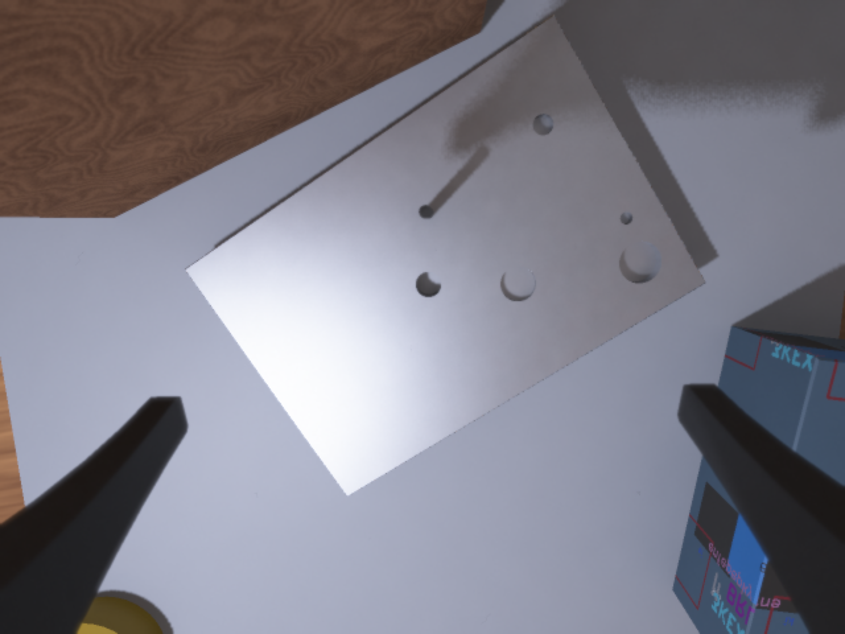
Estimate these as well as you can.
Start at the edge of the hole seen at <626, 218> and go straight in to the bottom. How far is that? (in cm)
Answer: 0.4 centimeters
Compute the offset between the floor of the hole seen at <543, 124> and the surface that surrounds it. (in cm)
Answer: 0.7 centimeters
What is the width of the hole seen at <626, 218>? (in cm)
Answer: 0.5 centimeters
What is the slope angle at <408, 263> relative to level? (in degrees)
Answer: 0°
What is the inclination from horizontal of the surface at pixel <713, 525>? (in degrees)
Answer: 90°
